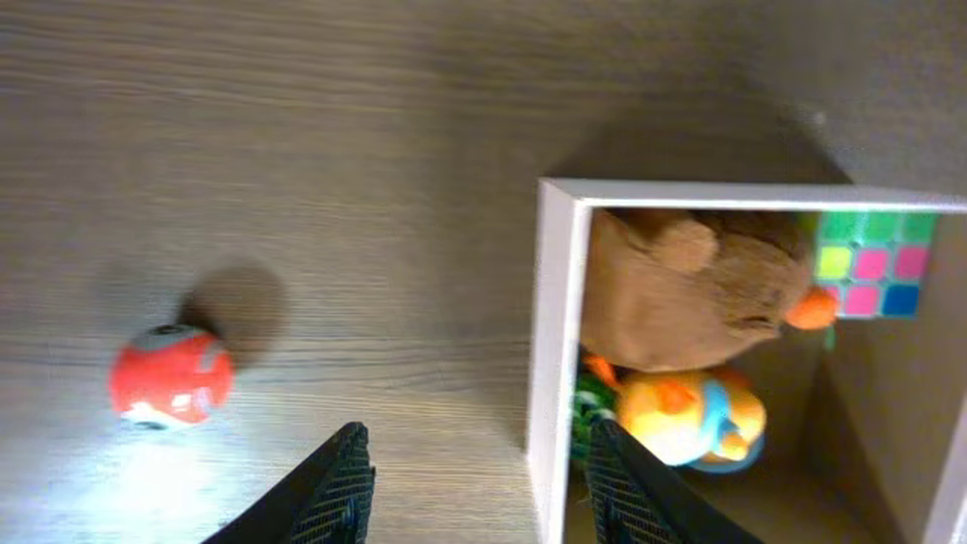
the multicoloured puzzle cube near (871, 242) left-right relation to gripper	right
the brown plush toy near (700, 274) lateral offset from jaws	right 96 millimeters
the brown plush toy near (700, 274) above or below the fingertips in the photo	above
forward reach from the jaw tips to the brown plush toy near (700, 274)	126 millimeters
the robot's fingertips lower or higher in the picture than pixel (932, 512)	higher
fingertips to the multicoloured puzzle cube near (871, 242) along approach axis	150 millimeters
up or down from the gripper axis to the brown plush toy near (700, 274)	down
